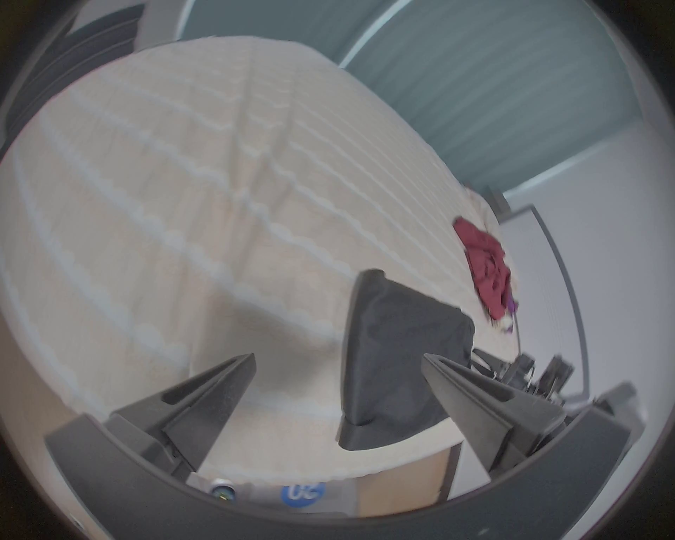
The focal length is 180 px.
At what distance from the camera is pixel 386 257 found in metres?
0.28

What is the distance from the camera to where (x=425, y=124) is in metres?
1.07

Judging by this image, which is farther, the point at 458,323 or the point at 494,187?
the point at 494,187

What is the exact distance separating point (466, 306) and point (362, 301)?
38.7 cm

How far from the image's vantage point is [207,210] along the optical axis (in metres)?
0.14

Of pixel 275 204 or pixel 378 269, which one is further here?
pixel 378 269

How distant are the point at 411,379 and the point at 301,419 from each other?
0.14m

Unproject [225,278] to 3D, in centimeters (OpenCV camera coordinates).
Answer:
(-9.4, 0.8, 13.9)

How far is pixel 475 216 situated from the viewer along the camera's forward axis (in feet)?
3.12

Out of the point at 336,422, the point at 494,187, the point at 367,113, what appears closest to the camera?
the point at 336,422

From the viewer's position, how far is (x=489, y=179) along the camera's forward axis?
1.30 meters

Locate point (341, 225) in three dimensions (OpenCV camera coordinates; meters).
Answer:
(0.007, -0.059, 0.242)

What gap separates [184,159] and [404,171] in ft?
1.69

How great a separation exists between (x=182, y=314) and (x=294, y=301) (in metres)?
0.10

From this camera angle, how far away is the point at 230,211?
156mm

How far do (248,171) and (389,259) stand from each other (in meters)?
0.23

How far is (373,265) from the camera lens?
9.97 inches

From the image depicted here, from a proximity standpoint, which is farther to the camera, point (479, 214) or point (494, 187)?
point (494, 187)

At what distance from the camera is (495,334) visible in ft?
1.76

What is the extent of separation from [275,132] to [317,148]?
0.250 feet

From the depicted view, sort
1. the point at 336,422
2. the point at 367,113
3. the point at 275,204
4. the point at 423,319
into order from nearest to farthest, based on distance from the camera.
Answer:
the point at 336,422 < the point at 275,204 < the point at 423,319 < the point at 367,113

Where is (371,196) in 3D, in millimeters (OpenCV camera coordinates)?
(63, -132, 312)

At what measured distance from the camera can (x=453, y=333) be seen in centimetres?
29.4
